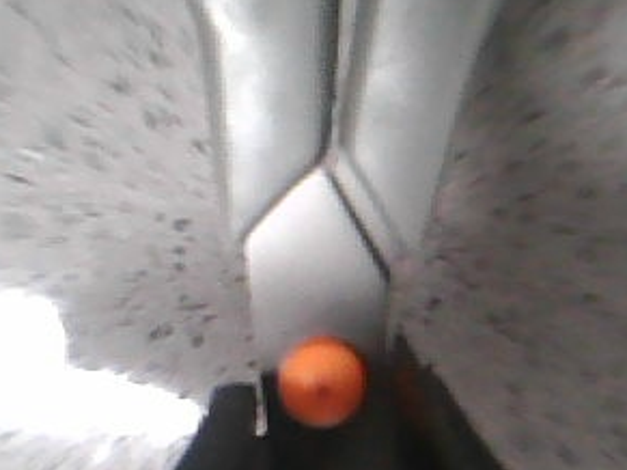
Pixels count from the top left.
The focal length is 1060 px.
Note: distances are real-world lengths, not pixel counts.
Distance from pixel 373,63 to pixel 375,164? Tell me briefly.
They're about 1.1 centimeters apart.

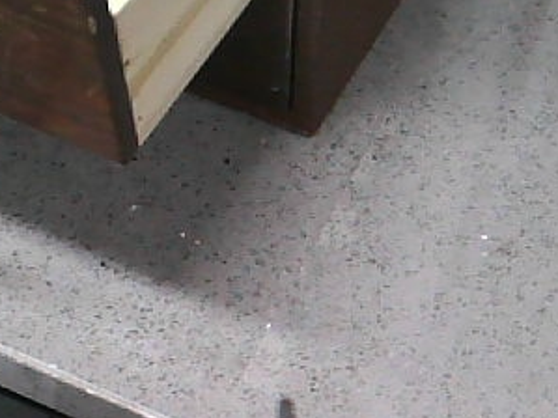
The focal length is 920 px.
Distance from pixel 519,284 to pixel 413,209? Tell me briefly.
They're about 6.2 centimeters apart.

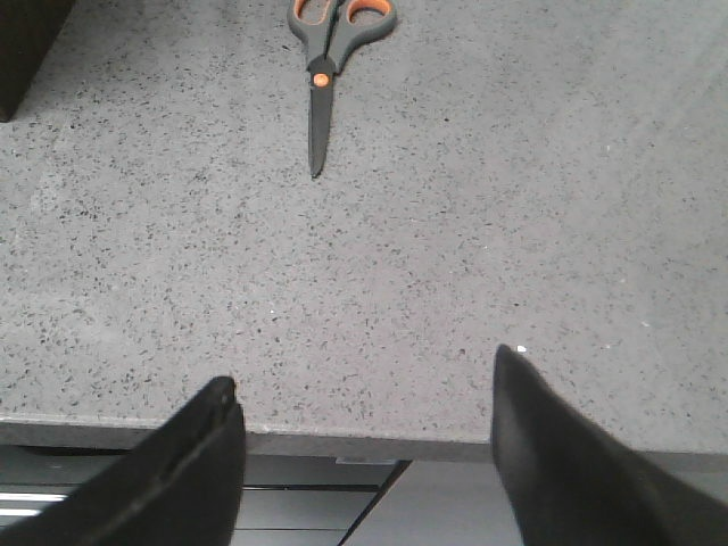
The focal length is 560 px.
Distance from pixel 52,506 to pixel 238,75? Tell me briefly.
They're about 34.3 centimeters apart.

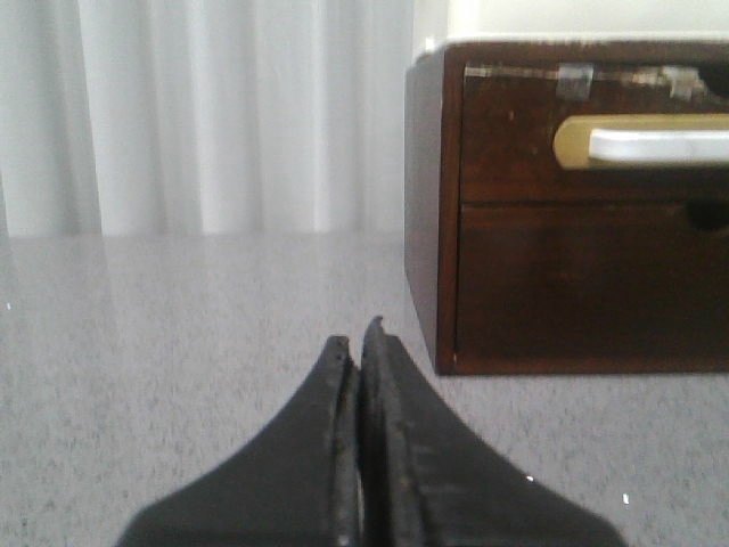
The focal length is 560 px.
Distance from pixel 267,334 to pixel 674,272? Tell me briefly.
They're about 29.5 centimeters apart.

